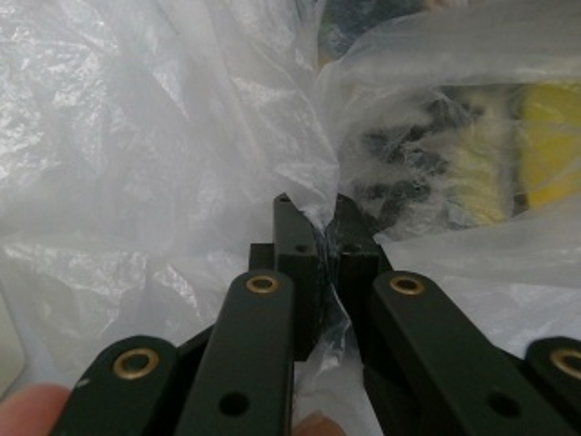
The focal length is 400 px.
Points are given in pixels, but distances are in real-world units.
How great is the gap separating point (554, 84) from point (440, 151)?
0.198ft

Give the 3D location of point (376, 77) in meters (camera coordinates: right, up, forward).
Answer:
(0.032, 0.053, 0.149)

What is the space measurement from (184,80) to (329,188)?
0.078 metres

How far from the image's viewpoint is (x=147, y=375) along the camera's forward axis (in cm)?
5.5

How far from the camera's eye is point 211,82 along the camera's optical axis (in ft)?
0.470

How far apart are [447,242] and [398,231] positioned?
1.7cm

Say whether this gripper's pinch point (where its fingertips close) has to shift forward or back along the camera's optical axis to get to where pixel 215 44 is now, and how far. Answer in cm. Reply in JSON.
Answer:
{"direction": "forward", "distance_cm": 3.2}

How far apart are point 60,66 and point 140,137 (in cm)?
4.7

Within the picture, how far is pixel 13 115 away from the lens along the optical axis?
0.481 ft

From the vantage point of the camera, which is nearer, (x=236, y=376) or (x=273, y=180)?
(x=236, y=376)

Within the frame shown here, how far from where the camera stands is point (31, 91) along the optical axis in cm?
15.1

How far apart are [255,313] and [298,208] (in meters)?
0.045

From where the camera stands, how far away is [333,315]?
8.4 cm

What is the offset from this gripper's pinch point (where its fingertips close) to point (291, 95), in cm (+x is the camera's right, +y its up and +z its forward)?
(-0.4, 4.9, 1.8)

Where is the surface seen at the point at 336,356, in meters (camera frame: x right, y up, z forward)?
(0.010, -0.029, 0.083)

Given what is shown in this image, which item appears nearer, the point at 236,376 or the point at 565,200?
the point at 236,376

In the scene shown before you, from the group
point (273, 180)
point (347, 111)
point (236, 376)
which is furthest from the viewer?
point (347, 111)

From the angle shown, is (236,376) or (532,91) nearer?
(236,376)

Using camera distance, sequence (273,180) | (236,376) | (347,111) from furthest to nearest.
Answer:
(347,111), (273,180), (236,376)

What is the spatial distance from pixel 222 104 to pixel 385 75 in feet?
0.204

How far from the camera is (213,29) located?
0.147m

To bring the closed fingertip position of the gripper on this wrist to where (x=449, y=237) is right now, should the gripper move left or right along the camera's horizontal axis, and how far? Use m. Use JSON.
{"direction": "right", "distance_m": 0.052}

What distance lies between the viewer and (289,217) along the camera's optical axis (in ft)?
0.320

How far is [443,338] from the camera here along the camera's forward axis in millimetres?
62

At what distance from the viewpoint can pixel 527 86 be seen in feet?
0.538

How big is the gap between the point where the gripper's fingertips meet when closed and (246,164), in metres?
0.036

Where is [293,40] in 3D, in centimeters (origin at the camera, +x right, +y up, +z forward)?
(0.1, 6.4, 14.2)
